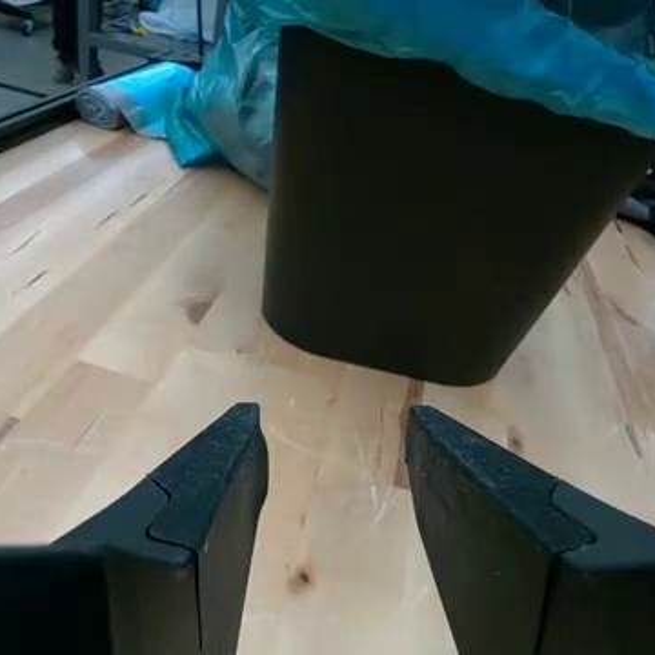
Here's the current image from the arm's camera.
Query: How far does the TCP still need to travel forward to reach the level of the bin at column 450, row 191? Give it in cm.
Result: 16.7 cm
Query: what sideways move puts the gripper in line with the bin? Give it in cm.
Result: right: 6.1 cm
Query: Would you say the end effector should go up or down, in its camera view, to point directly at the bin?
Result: up
